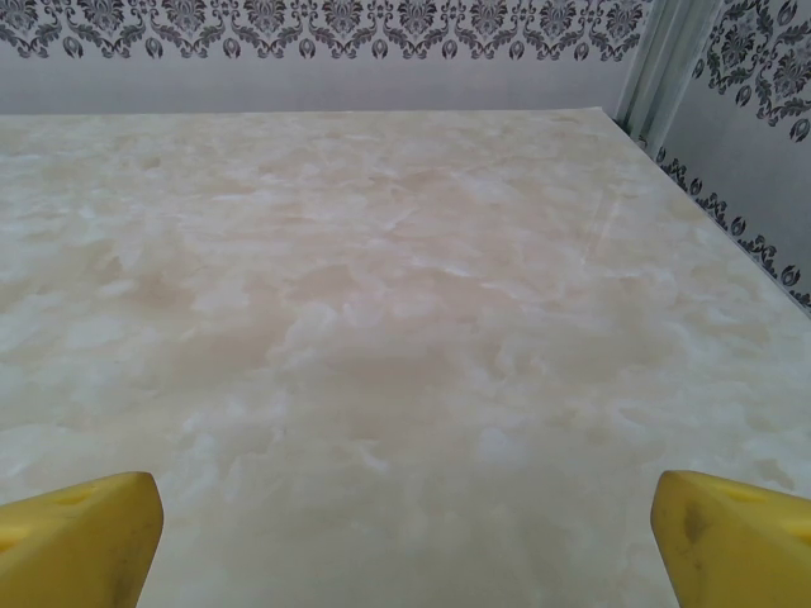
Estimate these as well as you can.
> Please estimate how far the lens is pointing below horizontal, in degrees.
43
